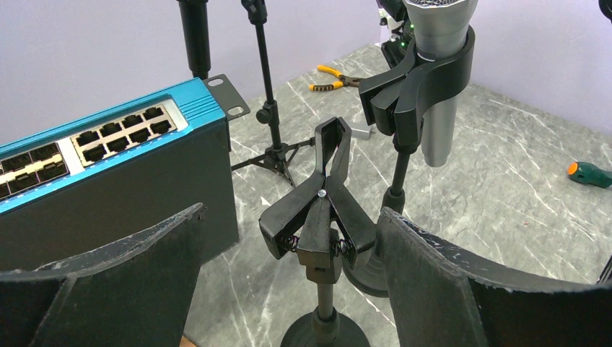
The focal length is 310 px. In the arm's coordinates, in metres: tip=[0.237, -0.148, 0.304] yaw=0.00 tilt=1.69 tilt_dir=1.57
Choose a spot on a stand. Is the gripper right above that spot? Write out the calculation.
Stand: at (273, 160)
Where the gripper would land: (292, 212)
Error right in the picture: about -0.064 m
Error up in the picture: about 0.294 m
Picture right, in the arm's axes = (cos(yaw), sin(yaw)) = (cos(0.00), sin(0.00)) = (1.000, 0.000)
Picture up, in the arm's axes = (-sin(yaw), cos(yaw)) = (0.000, 1.000)
Move = error right * picture right + error up * picture up = -0.064 * (1.000, 0.000) + 0.294 * (0.000, 1.000) = (-0.064, 0.294) m
Target = tip + move = (0.237, -0.148) + (-0.064, 0.294) = (0.173, 0.146) m
Length of the move = sqrt((-0.064)^2 + 0.294^2) = 0.301 m
Lined up (within 0.02 m)? 0.301 >= 0.02, so no
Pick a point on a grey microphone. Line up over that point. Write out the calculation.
Grey microphone: at (440, 17)
Where the gripper would land: (292, 212)
Error right in the picture: about 0.093 m
Error up in the picture: about 0.117 m
Picture right, in the arm's axes = (cos(yaw), sin(yaw)) = (cos(0.00), sin(0.00)) = (1.000, 0.000)
Picture up, in the arm's axes = (-sin(yaw), cos(yaw)) = (0.000, 1.000)
Move = error right * picture right + error up * picture up = 0.093 * (1.000, 0.000) + 0.117 * (0.000, 1.000) = (0.093, 0.117) m
Target = tip + move = (0.237, -0.148) + (0.093, 0.117) = (0.330, -0.031) m
Length of the move = sqrt(0.093^2 + 0.117^2) = 0.149 m
Lined up to begin with (within 0.02 m)? 0.149 >= 0.02, so no
